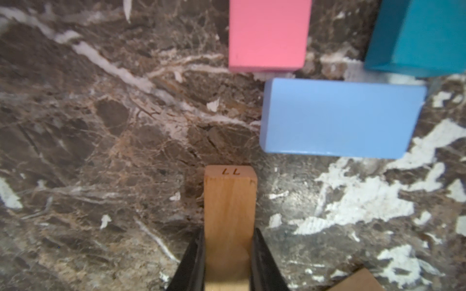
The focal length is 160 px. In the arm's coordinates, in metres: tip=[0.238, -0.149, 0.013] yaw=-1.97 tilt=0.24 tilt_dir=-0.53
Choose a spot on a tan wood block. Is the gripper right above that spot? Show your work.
Tan wood block: pixel (230, 182)
Going straight down, the gripper lands at: (228, 236)
Error right in the image ≈ 0.000 m
Error up in the image ≈ 0.038 m
Image right, in the arm's axes = (cos(yaw), sin(yaw)) = (cos(-1.97), sin(-1.97)) = (-0.389, -0.921)
Image up, in the arm's axes = (-sin(yaw), cos(yaw)) = (0.921, -0.389)
Move = error right · image right + error up · image up = 0.000 · (-0.389, -0.921) + 0.038 · (0.921, -0.389) = (0.035, -0.015) m
New position = tip + move = (0.238, -0.149) + (0.035, -0.015) = (0.273, -0.164) m
Distance to move = √(0.035² + (-0.015)²) = 0.038 m
Lined up (within 0.02 m)? 0.038 ≥ 0.02, so no
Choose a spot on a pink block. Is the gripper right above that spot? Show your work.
Pink block: pixel (269, 24)
Going straight down, the gripper lands at: (228, 236)
Error right in the image ≈ 0.014 m
Error up in the image ≈ 0.097 m
Image right, in the arm's axes = (cos(yaw), sin(yaw)) = (cos(-1.97), sin(-1.97)) = (-0.389, -0.921)
Image up, in the arm's axes = (-sin(yaw), cos(yaw)) = (0.921, -0.389)
Move = error right · image right + error up · image up = 0.014 · (-0.389, -0.921) + 0.097 · (0.921, -0.389) = (0.084, -0.051) m
New position = tip + move = (0.238, -0.149) + (0.084, -0.051) = (0.322, -0.200) m
Distance to move = √(0.084² + (-0.051)²) = 0.098 m
Lined up (within 0.02 m)? 0.098 ≥ 0.02, so no
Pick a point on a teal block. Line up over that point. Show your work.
Teal block: pixel (418, 41)
Going straight down, the gripper lands at: (228, 236)
Error right in the image ≈ 0.069 m
Error up in the image ≈ 0.091 m
Image right, in the arm's axes = (cos(yaw), sin(yaw)) = (cos(-1.97), sin(-1.97)) = (-0.389, -0.921)
Image up, in the arm's axes = (-sin(yaw), cos(yaw)) = (0.921, -0.389)
Move = error right · image right + error up · image up = 0.069 · (-0.389, -0.921) + 0.091 · (0.921, -0.389) = (0.057, -0.099) m
New position = tip + move = (0.238, -0.149) + (0.057, -0.099) = (0.295, -0.248) m
Distance to move = √(0.057² + (-0.099)²) = 0.114 m
Already lined up (within 0.02 m)? 0.114 ≥ 0.02, so no
